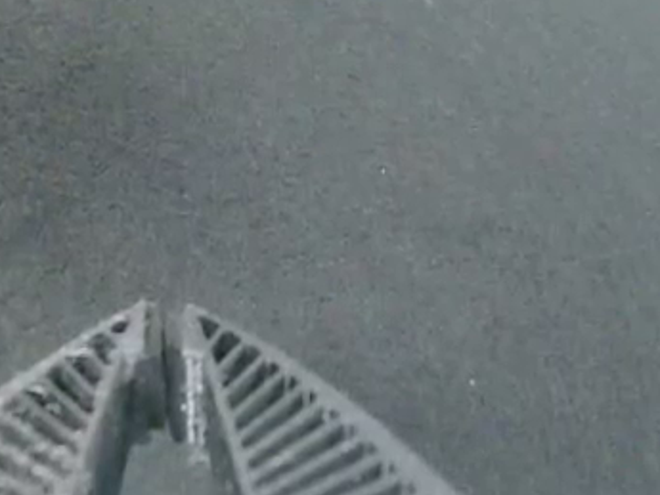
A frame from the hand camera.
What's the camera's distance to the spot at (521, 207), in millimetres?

244 millimetres.

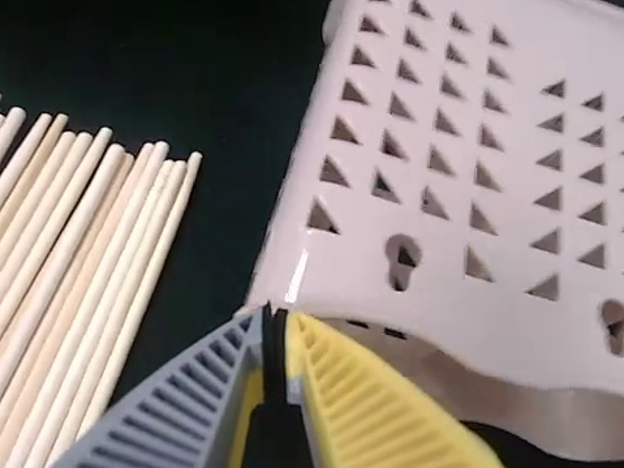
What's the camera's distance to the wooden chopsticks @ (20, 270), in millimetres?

206 millimetres.

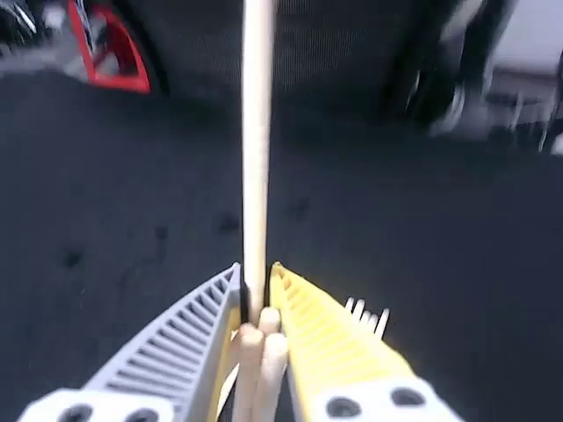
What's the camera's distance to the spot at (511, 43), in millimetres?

1611 millimetres.

